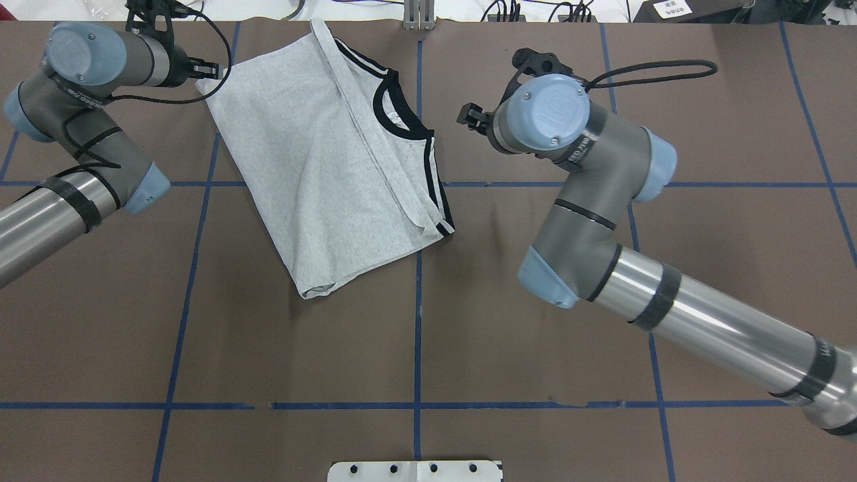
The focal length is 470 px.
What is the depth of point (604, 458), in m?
0.734
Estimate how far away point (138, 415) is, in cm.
74.2
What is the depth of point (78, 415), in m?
0.742
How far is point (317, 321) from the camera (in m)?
0.803
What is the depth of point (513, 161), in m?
0.921
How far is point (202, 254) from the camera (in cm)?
84.1
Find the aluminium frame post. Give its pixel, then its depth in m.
(418, 15), 0.997 m
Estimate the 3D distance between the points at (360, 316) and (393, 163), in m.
0.297
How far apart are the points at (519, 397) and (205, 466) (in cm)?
50.1
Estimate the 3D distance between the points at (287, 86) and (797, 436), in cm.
110.8
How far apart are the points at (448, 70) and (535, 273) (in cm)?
61.0
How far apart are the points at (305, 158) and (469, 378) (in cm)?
50.6
